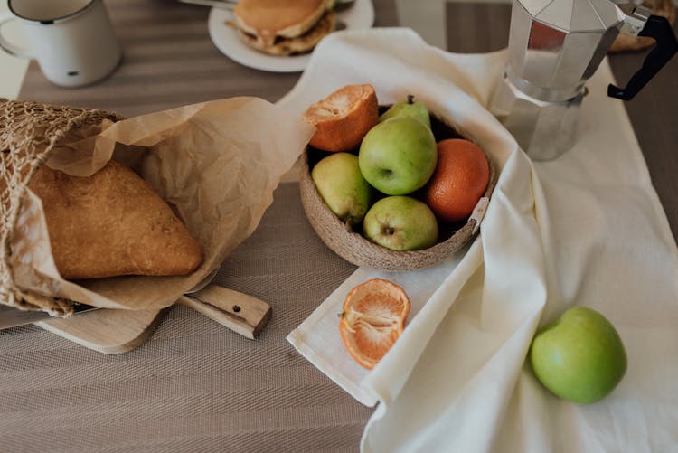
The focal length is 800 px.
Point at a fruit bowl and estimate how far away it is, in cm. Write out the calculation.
Position in the image: (371, 250)
Edges: (306, 217), (478, 221)
Apparent size = sqrt((478 - 306)^2 + (221 - 217)^2) = 172 px
Physical size: about 14.2 cm
Distance from the camera = focal length * physical size / apparent size = 800 * 14.2 / 172 = 66.0 cm
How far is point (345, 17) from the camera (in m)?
0.92
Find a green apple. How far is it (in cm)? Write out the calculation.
Position in the image: (579, 356)
Edges: (539, 331), (620, 380)
Apparent size = sqrt((620 - 539)^2 + (380 - 331)^2) = 95 px
Physical size: about 7.2 cm
Distance from the camera = focal length * physical size / apparent size = 800 * 7.2 / 95 = 60.6 cm
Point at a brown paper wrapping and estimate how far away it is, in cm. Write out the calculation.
Position in the image: (185, 175)
Edges: (14, 278), (299, 118)
Apparent size = sqrt((299 - 14)^2 + (278 - 118)^2) = 327 px
Physical size: about 28.2 cm
Distance from the camera = focal length * physical size / apparent size = 800 * 28.2 / 327 = 69.0 cm
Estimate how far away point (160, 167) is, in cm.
70.7
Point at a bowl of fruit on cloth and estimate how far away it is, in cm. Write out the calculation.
Position in the image: (391, 182)
Edges: (303, 115), (476, 232)
Apparent size = sqrt((476 - 303)^2 + (232 - 115)^2) = 209 px
Physical size: about 17.6 cm
Distance from the camera = focal length * physical size / apparent size = 800 * 17.6 / 209 = 67.4 cm
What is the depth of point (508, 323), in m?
0.65
